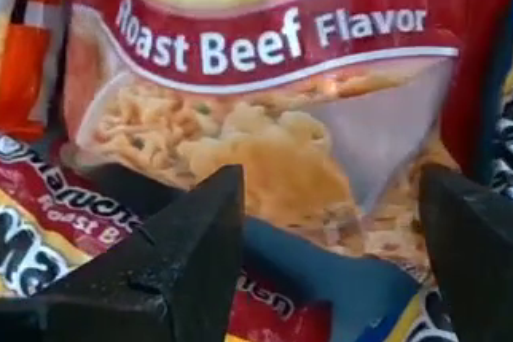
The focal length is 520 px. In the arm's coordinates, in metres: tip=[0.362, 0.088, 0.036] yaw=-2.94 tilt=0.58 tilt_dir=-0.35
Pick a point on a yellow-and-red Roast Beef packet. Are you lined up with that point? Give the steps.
Yellow-and-red Roast Beef packet: at (284, 93)
Where the gripper would land: (347, 191)
Error right in the picture ≈ -0.013 m
Error up in the picture ≈ 0.021 m
Picture right, in the arm's axes = (cos(yaw), sin(yaw)) = (cos(-2.94), sin(-2.94)) = (-0.980, -0.200)
Picture up, in the arm's axes = (-sin(yaw), cos(yaw)) = (0.200, -0.980)
Move = error right × picture right + error up × picture up = -0.013 × (-0.980, -0.200) + 0.021 × (0.200, -0.980) = (0.017, -0.018) m
New position = tip + move = (0.362, 0.088) + (0.017, -0.018) = (0.379, 0.070) m
Distance to move = √(0.017² + (-0.018)²) = 0.025 m
Lined up (within 0.02 m)? 0.025 ≥ 0.02, so no
